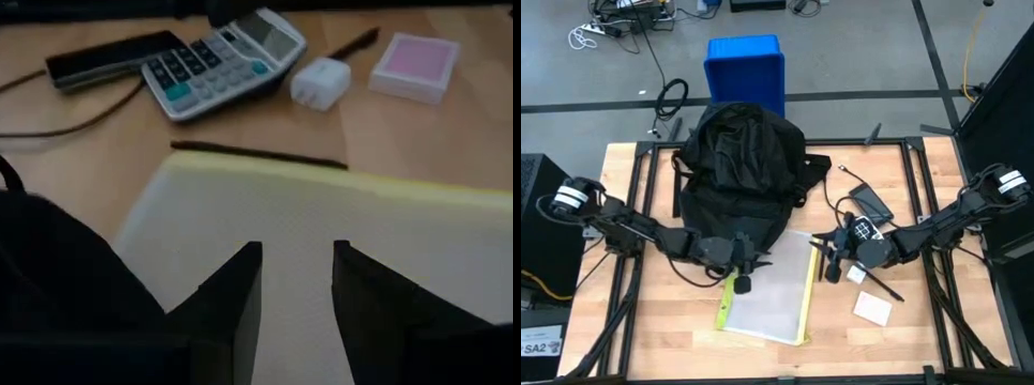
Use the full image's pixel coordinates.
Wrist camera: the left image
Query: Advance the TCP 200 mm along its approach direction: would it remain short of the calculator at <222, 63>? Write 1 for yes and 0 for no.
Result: 1
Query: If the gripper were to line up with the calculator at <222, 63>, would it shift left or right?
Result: The answer is left.
